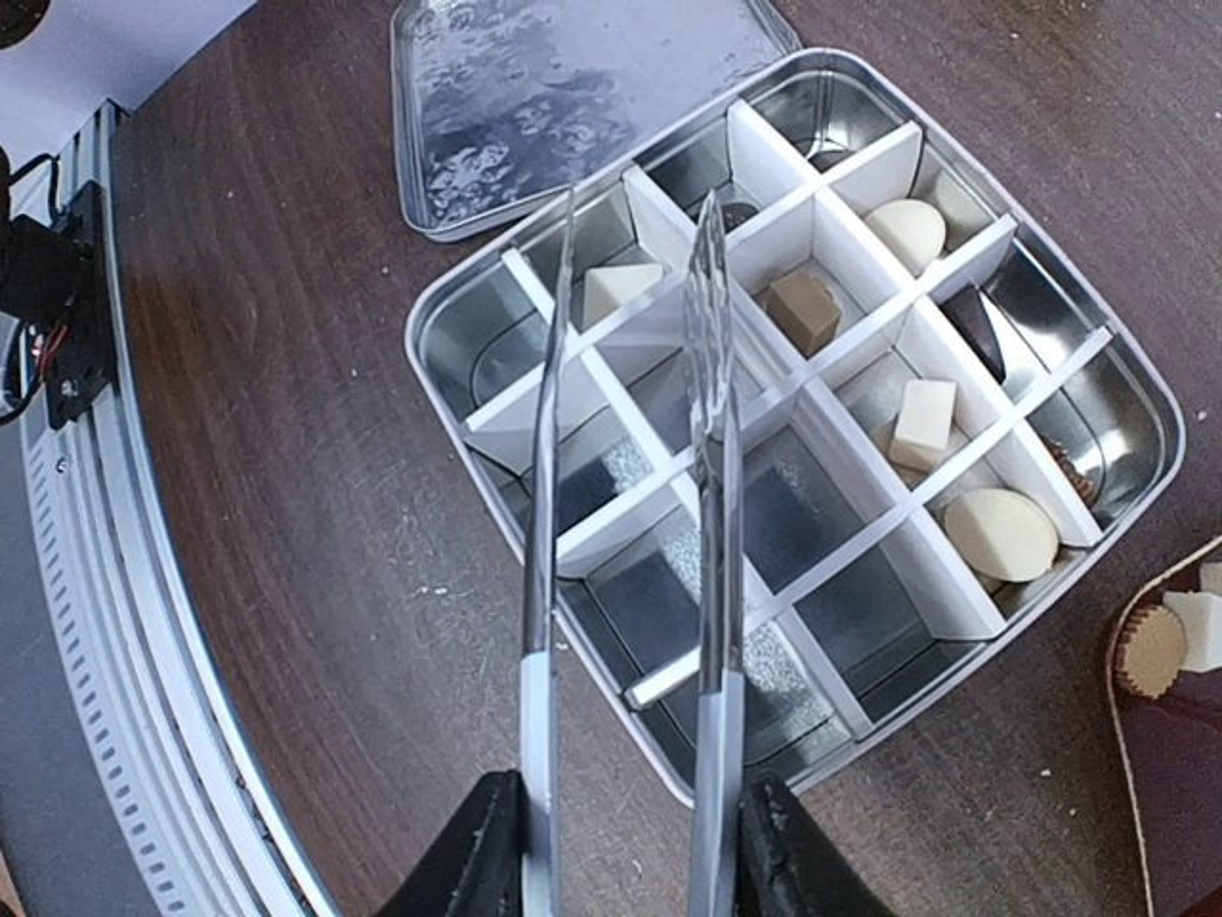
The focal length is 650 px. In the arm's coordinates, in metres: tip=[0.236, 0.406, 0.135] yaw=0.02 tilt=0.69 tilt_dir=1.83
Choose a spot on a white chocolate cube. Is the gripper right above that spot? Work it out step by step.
White chocolate cube: pixel (927, 411)
Spot straight below the gripper: (698, 705)
Offset right in the image ≈ 0.074 m
Offset up in the image ≈ 0.085 m
Image right, in the arm's axes = (cos(yaw), sin(yaw)) = (cos(0.02), sin(0.02)) = (1.000, 0.020)
Image up, in the arm's axes = (-sin(yaw), cos(yaw)) = (-0.020, 1.000)
Move = offset right × image right + offset up × image up = 0.074 × (1.000, 0.020) + 0.085 × (-0.020, 1.000) = (0.072, 0.086) m
Goal = tip + move = (0.236, 0.406) + (0.072, 0.086) = (0.308, 0.492) m
Distance to move = √(0.072² + 0.086²) = 0.112 m
Lined up (within 0.02 m)? 0.112 ≥ 0.02, so no
